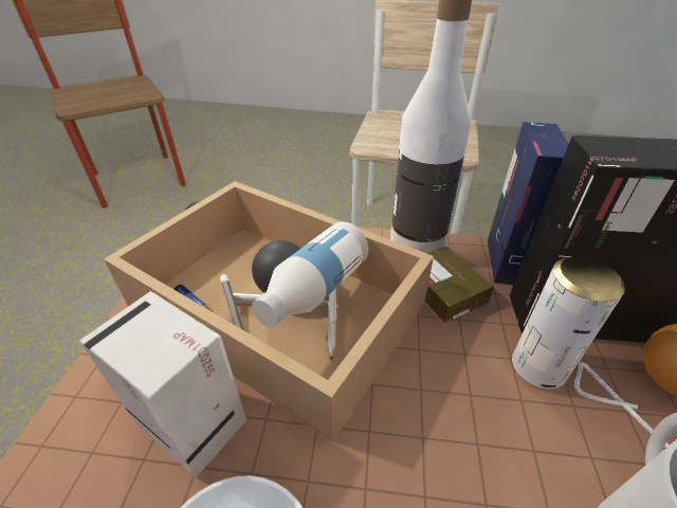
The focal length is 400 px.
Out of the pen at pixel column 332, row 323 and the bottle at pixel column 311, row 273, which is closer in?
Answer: The bottle
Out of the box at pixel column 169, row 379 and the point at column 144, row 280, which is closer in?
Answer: The box at pixel column 169, row 379
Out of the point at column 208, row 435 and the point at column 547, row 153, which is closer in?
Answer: The point at column 208, row 435
